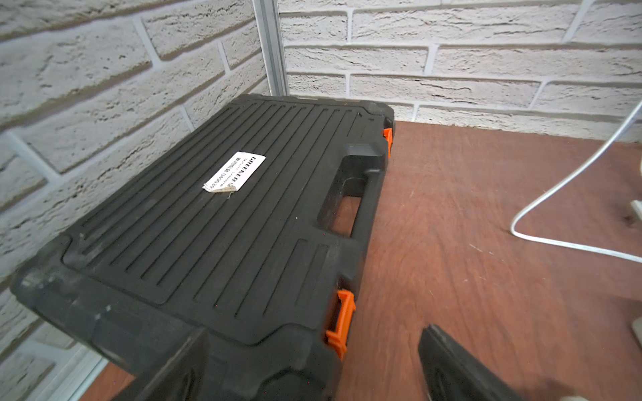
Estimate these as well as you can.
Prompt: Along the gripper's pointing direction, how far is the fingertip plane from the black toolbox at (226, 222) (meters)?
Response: 0.105 meters more.

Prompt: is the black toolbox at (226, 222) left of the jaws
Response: yes

